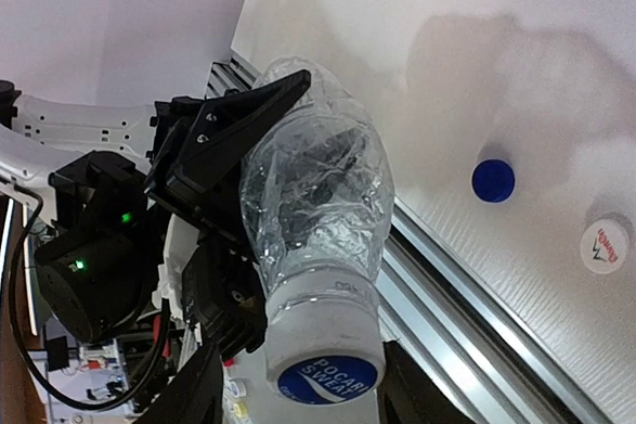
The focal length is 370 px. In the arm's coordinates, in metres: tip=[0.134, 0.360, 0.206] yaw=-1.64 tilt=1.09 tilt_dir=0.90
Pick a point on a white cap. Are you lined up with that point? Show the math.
White cap: pixel (322, 346)
Spot straight below the gripper: (551, 261)
Gap right in the picture ~ 0.020 m (measured parallel to the ground, though from here the point appears left of the landing spot)
Gap up in the picture ~ 0.012 m (measured parallel to the ground, though from here the point appears below the landing spot)
Picture right, in the arm's axes = (cos(yaw), sin(yaw)) = (cos(-1.64), sin(-1.64)) = (-0.069, -0.998)
Picture up, in the arm's axes = (-sin(yaw), cos(yaw)) = (0.998, -0.069)
Move = gap right * picture right + gap up * picture up = 0.020 * (-0.069, -0.998) + 0.012 * (0.998, -0.069) = (0.011, -0.021) m
New position = tip + move = (0.134, 0.360) + (0.011, -0.021) = (0.145, 0.339) m
Length of the move = sqrt(0.011**2 + (-0.021)**2) = 0.024 m
Lined up (within 0.02 m)? 0.024 >= 0.02, so no
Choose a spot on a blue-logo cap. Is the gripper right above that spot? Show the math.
Blue-logo cap: pixel (334, 378)
Spot straight below the gripper: (551, 261)
Gap right in the picture ~ 0.019 m (measured parallel to the ground, though from here the point appears left of the landing spot)
Gap up in the picture ~ 0.002 m
Picture right, in the arm's axes = (cos(yaw), sin(yaw)) = (cos(-1.64), sin(-1.64)) = (-0.069, -0.998)
Picture up, in the arm's axes = (-sin(yaw), cos(yaw)) = (0.998, -0.069)
Move = gap right * picture right + gap up * picture up = 0.019 * (-0.069, -0.998) + 0.002 * (0.998, -0.069) = (0.001, -0.019) m
New position = tip + move = (0.134, 0.360) + (0.001, -0.019) = (0.135, 0.341) m
Length of the move = sqrt(0.001**2 + (-0.019)**2) = 0.019 m
Lined up (within 0.02 m)? 0.019 < 0.02, so yes
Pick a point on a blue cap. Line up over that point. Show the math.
Blue cap: pixel (493, 175)
Spot straight below the gripper: (551, 261)
Gap right in the picture ~ -0.040 m
Gap up in the picture ~ 0.059 m
Picture right, in the arm's axes = (cos(yaw), sin(yaw)) = (cos(-1.64), sin(-1.64)) = (-0.069, -0.998)
Picture up, in the arm's axes = (-sin(yaw), cos(yaw)) = (0.998, -0.069)
Move = gap right * picture right + gap up * picture up = -0.040 * (-0.069, -0.998) + 0.059 * (0.998, -0.069) = (0.062, 0.036) m
New position = tip + move = (0.134, 0.360) + (0.062, 0.036) = (0.196, 0.396) m
Length of the move = sqrt(0.062**2 + 0.036**2) = 0.072 m
Already lined up (within 0.02 m)? 0.072 >= 0.02, so no
